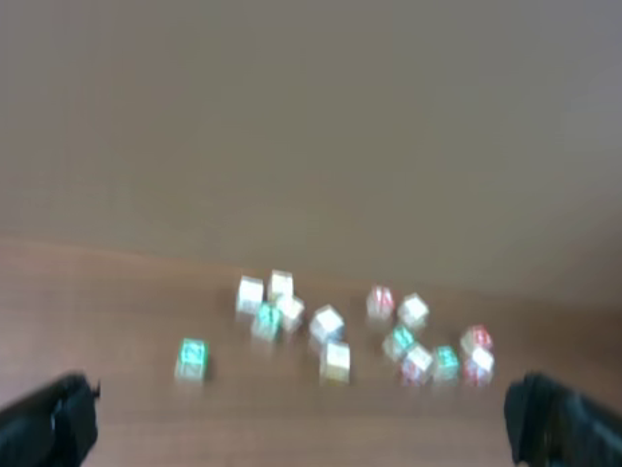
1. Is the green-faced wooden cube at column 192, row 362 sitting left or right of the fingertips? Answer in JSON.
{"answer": "left"}
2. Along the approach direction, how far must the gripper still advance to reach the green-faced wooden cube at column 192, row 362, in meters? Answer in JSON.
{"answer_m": 0.297}
